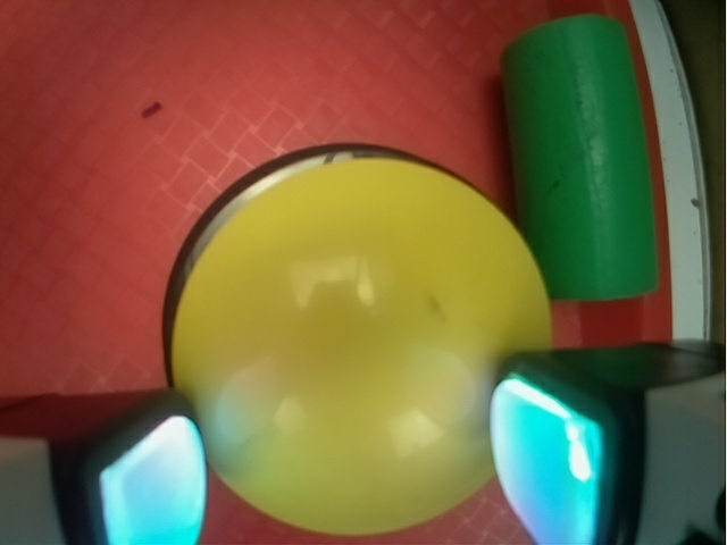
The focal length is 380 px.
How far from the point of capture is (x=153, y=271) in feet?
0.305

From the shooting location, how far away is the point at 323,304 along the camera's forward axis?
58 millimetres

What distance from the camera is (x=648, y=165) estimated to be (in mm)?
78

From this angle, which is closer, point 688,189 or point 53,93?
point 53,93

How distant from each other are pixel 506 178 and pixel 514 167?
0.039 ft

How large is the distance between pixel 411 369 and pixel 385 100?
0.234ft

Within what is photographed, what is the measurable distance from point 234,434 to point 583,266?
0.077 metres

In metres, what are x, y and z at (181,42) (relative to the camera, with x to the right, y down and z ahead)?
(-0.041, -0.059, 0.090)

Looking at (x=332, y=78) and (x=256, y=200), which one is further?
(x=332, y=78)

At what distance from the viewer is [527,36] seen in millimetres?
80

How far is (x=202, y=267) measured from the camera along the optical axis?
0.199 ft

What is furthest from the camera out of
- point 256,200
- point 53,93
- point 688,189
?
point 688,189

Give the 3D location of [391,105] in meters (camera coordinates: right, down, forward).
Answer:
(0.012, -0.045, 0.097)

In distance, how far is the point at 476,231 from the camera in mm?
64

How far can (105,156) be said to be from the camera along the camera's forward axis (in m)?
0.089

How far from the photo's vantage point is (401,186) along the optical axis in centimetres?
6.2

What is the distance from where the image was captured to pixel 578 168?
0.077 meters

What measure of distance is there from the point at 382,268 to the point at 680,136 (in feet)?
0.444

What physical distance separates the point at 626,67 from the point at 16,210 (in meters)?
0.148

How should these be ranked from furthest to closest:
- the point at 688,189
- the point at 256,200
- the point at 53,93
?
the point at 688,189
the point at 53,93
the point at 256,200

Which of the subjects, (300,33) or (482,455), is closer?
(482,455)

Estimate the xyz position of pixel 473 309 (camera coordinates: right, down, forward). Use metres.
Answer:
(0.021, 0.005, 0.062)

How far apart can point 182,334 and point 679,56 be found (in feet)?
0.594
